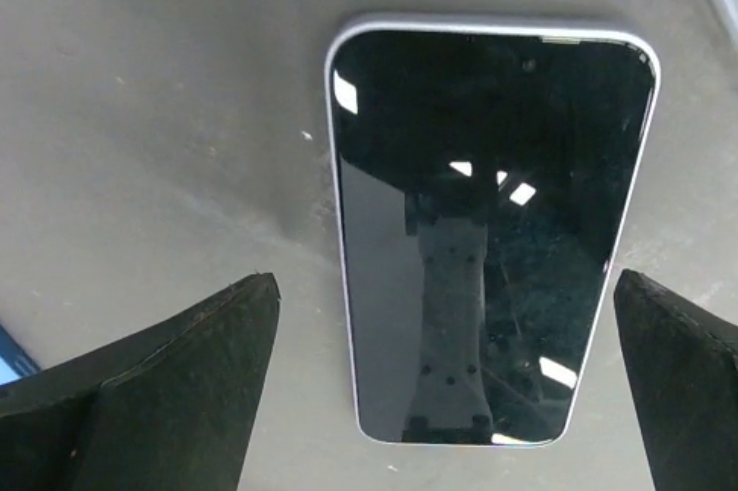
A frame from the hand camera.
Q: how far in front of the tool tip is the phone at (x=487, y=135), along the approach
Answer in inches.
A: Around 0.8 in to go.
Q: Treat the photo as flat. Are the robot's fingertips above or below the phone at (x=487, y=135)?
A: In the photo, the robot's fingertips are below the phone at (x=487, y=135).
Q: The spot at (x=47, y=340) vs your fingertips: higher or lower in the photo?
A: The spot at (x=47, y=340) is lower in the photo.
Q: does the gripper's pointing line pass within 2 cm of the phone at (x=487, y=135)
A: No.
